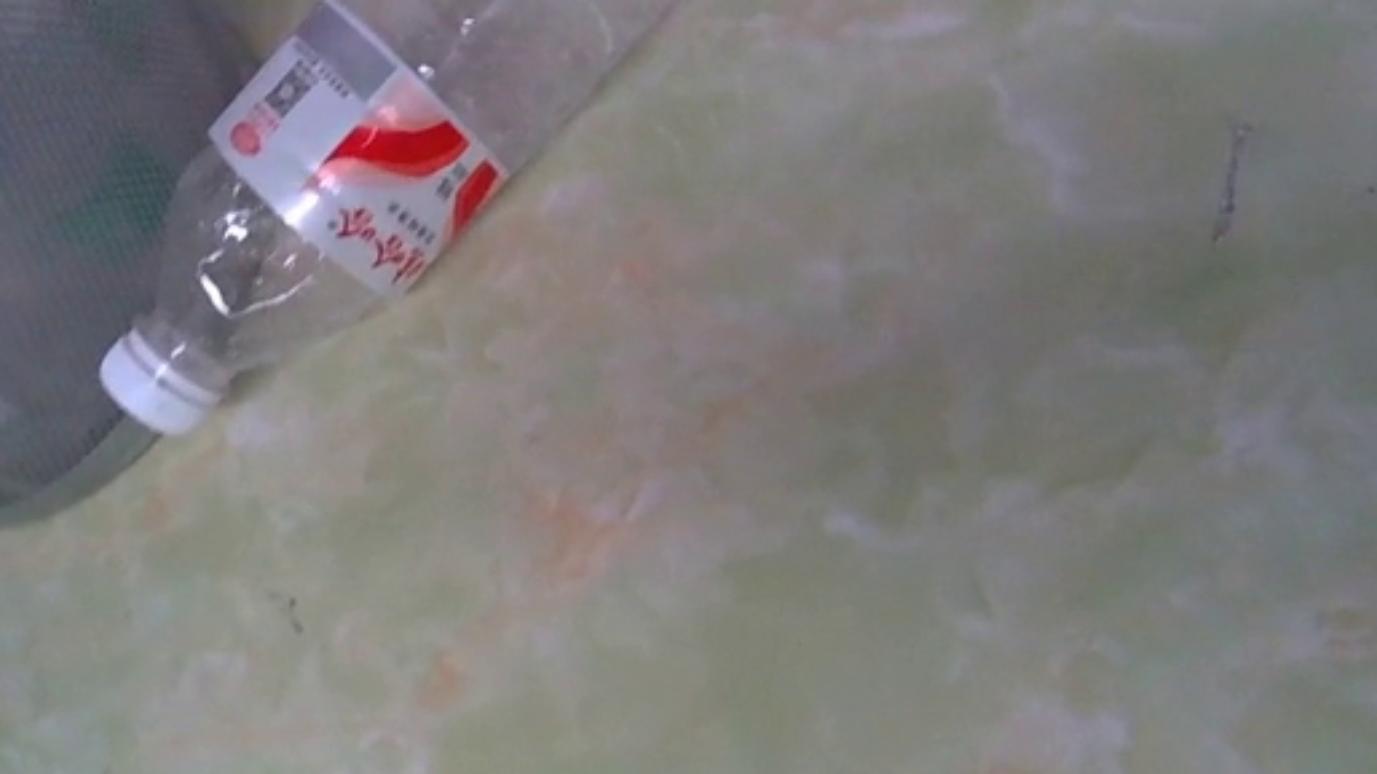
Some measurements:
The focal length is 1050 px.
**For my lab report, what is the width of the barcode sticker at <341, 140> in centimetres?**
Around 6.4cm.

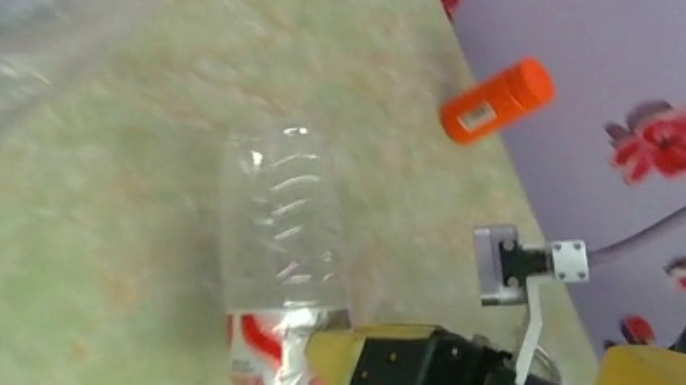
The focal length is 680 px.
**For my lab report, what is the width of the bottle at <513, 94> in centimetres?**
Around 4.7cm.

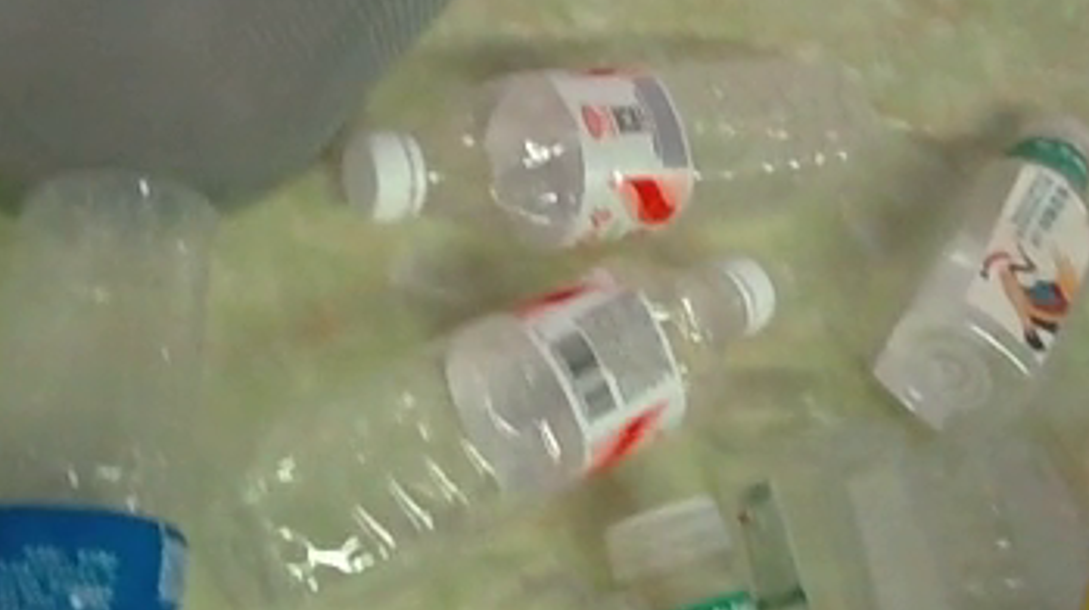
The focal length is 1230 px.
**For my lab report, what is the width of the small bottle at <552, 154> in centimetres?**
Around 6.2cm.

